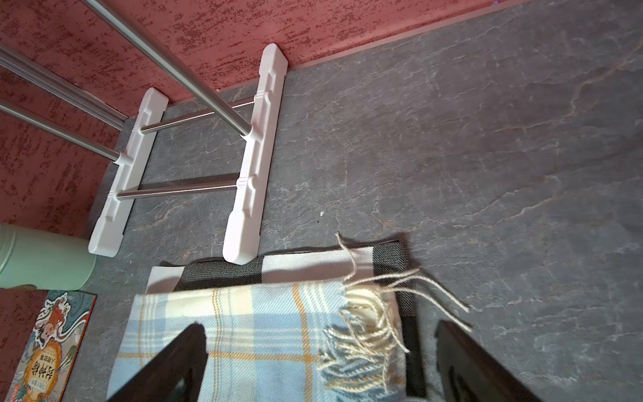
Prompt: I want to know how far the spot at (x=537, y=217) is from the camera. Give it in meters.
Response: About 0.28 m from the camera.

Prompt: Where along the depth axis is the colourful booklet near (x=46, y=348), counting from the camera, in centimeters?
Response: The camera is 54 cm from the colourful booklet near (x=46, y=348).

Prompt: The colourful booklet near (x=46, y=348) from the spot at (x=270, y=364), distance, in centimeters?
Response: ~56 cm

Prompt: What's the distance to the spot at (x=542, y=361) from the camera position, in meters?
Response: About 0.25 m.

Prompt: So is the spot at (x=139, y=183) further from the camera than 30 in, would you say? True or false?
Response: False.

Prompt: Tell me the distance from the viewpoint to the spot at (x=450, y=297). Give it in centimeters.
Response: Roughly 29 cm from the viewpoint.

